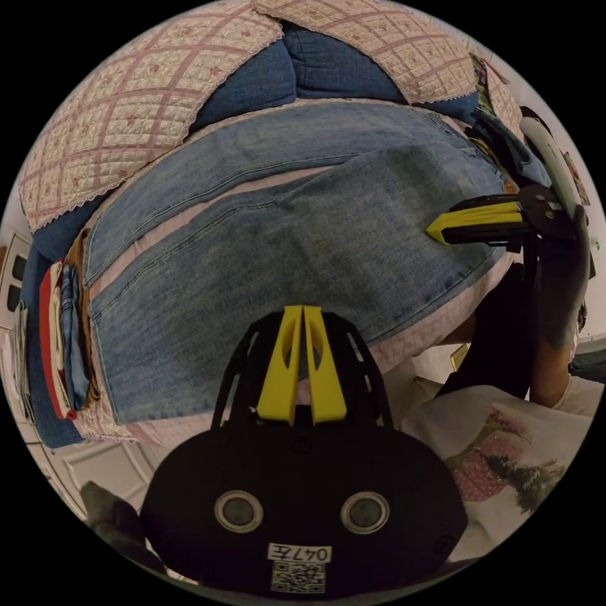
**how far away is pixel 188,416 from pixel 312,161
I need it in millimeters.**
Roughly 510 mm

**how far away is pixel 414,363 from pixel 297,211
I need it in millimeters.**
Roughly 1008 mm

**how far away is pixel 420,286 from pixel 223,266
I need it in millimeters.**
Roughly 293 mm

